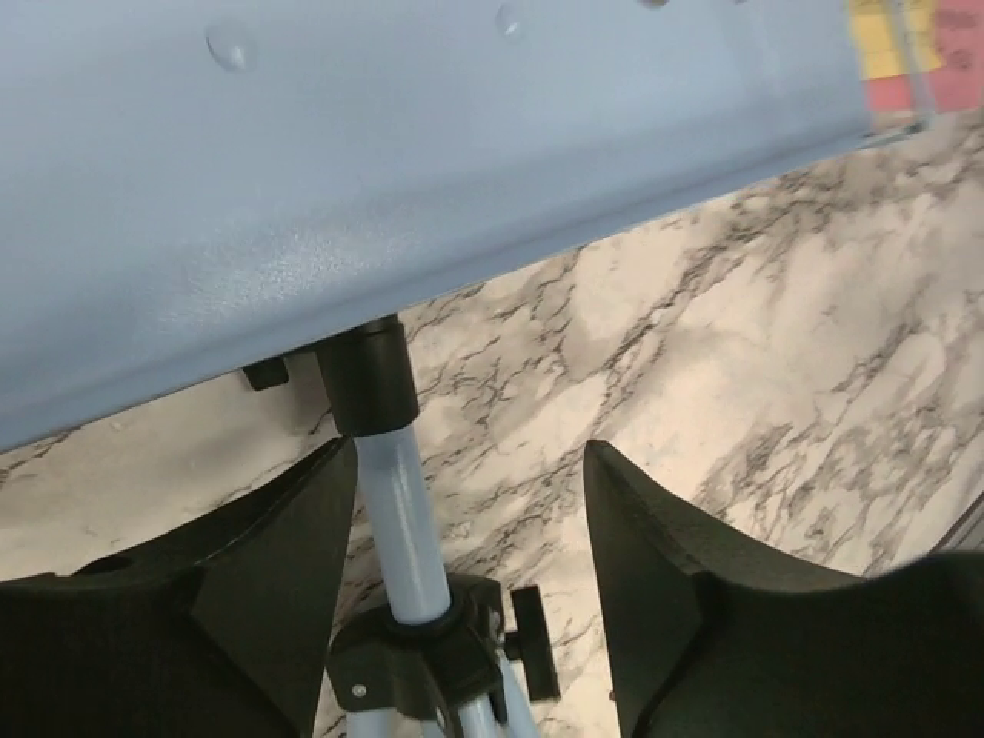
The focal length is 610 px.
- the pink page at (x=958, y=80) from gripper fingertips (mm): 400
